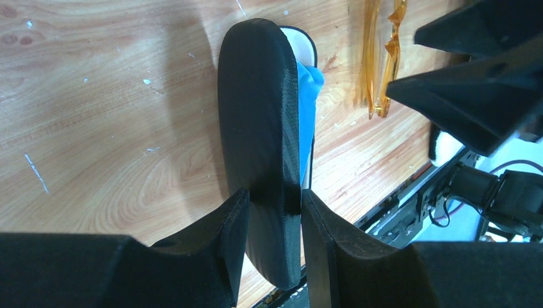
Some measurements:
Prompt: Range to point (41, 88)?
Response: Its depth is about 12.7 centimeters.

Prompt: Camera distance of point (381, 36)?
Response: It's 25.9 centimeters away.

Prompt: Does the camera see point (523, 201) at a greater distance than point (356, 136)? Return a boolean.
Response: true

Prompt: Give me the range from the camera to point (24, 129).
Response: Approximately 12.8 centimeters.

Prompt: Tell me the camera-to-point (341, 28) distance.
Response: The camera is 22.5 centimeters from point (341, 28).

